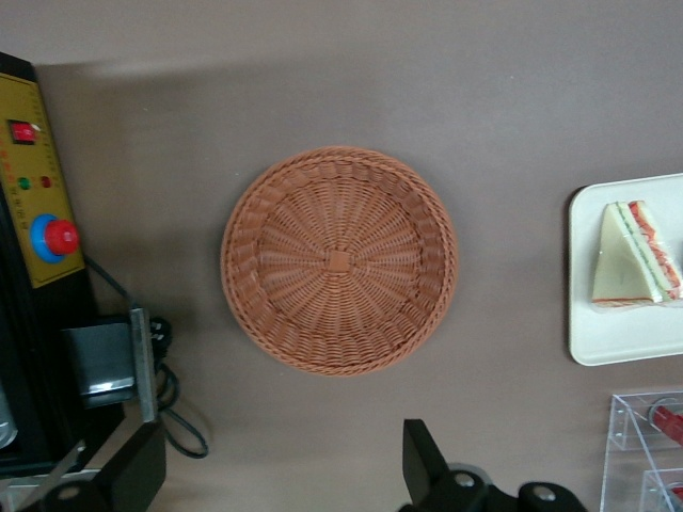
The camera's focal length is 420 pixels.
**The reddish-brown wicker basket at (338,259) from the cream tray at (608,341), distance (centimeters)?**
approx. 41.9 centimeters

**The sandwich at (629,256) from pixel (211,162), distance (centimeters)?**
approx. 54.5 centimeters

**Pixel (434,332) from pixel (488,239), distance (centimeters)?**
approx. 15.1 centimeters

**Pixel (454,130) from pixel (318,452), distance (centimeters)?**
approx. 51.1 centimeters

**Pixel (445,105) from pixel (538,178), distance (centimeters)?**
approx. 16.0 centimeters

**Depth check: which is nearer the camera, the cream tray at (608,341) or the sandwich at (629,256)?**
the sandwich

